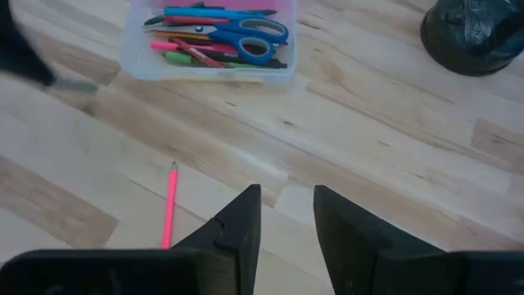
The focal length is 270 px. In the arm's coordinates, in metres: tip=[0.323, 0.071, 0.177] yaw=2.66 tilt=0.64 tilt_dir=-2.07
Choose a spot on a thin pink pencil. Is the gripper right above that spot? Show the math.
Thin pink pencil: pixel (173, 173)
Going straight down, the gripper lands at: (268, 214)
Gap right in the picture ≈ -0.111 m
Gap up in the picture ≈ 0.047 m
Picture right, in the arm's axes = (cos(yaw), sin(yaw)) = (cos(2.66), sin(2.66)) = (-0.886, 0.463)
Picture up, in the arm's axes = (-sin(yaw), cos(yaw)) = (-0.463, -0.886)
Move = gap right * picture right + gap up * picture up = -0.111 * (-0.886, 0.463) + 0.047 * (-0.463, -0.886) = (0.077, -0.093) m
New position = tip + move = (0.323, 0.071) + (0.077, -0.093) = (0.400, -0.022) m
Distance to move = sqrt(0.077^2 + (-0.093)^2) = 0.121 m
Lined up (within 0.02 m)? 0.121 >= 0.02, so no
